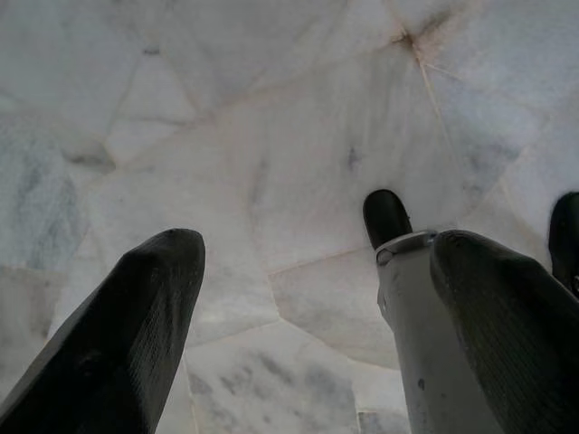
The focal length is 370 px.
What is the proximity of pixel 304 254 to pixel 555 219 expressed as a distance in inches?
16.80

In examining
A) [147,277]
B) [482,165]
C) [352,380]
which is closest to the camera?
[147,277]

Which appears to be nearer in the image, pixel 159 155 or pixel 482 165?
pixel 482 165

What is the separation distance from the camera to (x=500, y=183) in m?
0.62

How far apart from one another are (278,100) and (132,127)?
293 millimetres

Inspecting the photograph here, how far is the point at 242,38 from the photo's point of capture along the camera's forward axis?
0.67m

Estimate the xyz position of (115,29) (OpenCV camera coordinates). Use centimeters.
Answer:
(-34.5, -36.3, 70.8)

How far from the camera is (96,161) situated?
73.9 cm

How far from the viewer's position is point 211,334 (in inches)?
28.75

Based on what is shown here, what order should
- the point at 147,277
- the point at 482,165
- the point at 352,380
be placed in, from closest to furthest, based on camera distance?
the point at 147,277 < the point at 482,165 < the point at 352,380

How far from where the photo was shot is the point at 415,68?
62.8 cm

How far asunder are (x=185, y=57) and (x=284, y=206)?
13.24 inches

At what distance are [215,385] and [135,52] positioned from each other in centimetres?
67.3

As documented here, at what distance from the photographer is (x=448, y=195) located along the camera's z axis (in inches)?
25.02

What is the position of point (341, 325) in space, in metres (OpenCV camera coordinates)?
(0.090, 0.204, 0.687)

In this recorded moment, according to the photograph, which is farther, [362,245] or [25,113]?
[25,113]

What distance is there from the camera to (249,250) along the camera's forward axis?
0.70m

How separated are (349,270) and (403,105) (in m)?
0.31

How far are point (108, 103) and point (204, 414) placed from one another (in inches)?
25.84

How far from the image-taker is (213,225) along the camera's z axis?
0.71 m

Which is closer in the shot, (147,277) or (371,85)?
(147,277)

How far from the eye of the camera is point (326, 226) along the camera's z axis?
0.67 m

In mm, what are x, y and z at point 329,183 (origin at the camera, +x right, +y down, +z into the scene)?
(66, -60, 666)
